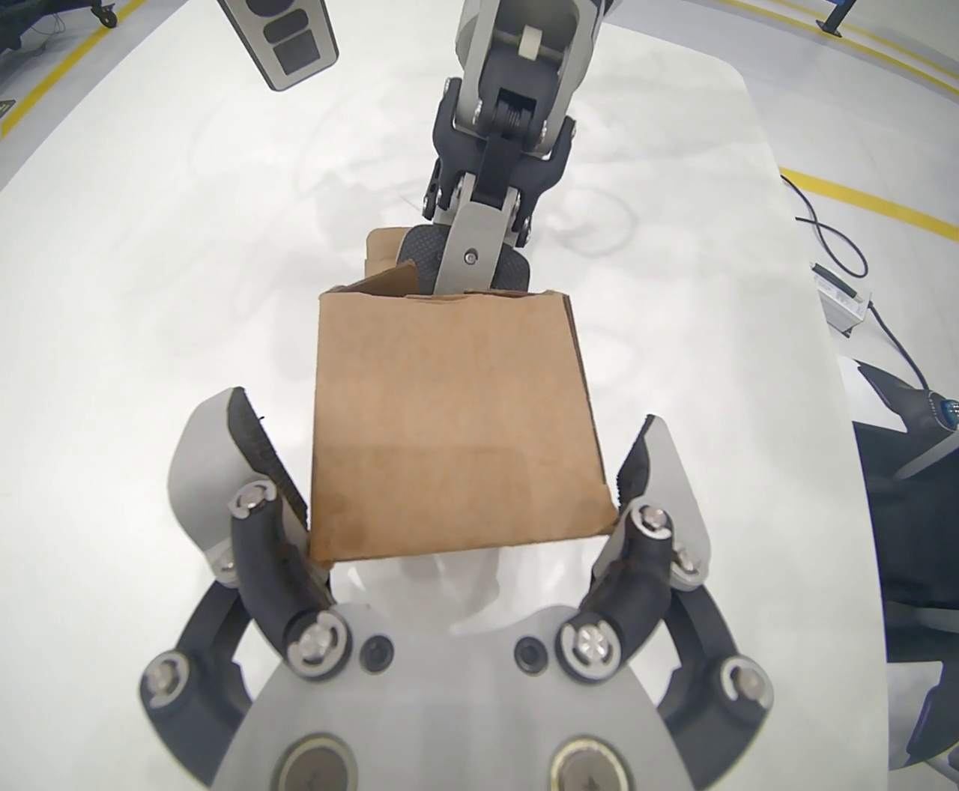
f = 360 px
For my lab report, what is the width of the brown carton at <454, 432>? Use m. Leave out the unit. 0.082
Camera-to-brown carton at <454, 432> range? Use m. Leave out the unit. 0.101
